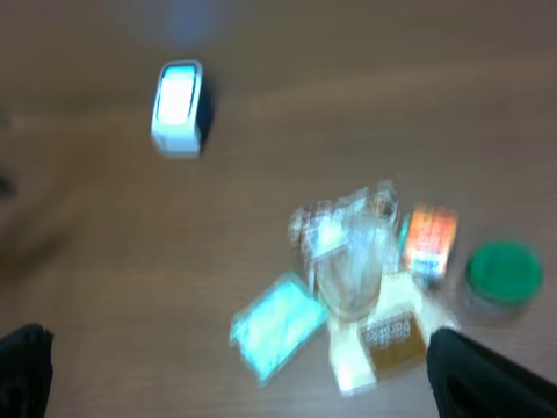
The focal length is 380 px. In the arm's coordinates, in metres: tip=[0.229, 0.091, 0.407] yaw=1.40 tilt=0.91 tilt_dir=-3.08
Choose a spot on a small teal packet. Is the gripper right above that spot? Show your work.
Small teal packet: pixel (273, 325)
Spot straight below the gripper: (346, 380)
Offset right in the image ≈ -0.091 m
Offset up in the image ≈ 0.068 m
Image right, in the arm's axes = (cos(yaw), sin(yaw)) = (cos(1.40), sin(1.40)) = (0.170, 0.985)
Image up, in the arm's axes = (-sin(yaw), cos(yaw)) = (-0.985, 0.170)
Move = offset right · image right + offset up · image up = -0.091 · (0.170, 0.985) + 0.068 · (-0.985, 0.170) = (-0.082, -0.078) m
Target = tip + move = (0.229, 0.091) + (-0.082, -0.078) = (0.147, 0.013) m
Length of the move = √((-0.082)² + (-0.078)²) = 0.113 m
Lined up (within 0.02 m)? 0.113 ≥ 0.02, so no
